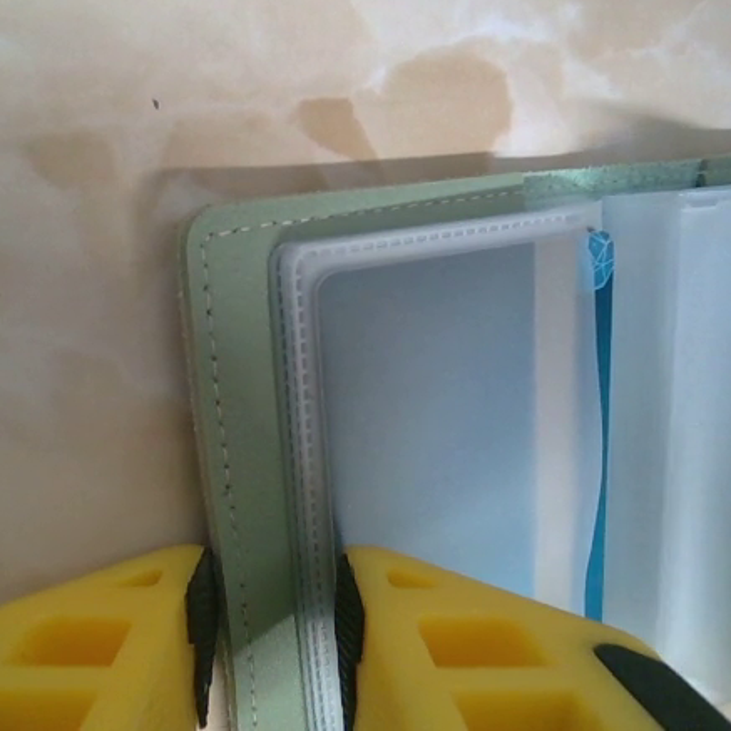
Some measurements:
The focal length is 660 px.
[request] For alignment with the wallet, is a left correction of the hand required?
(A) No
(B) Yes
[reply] A
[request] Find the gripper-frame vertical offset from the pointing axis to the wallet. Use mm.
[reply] Up 16 mm
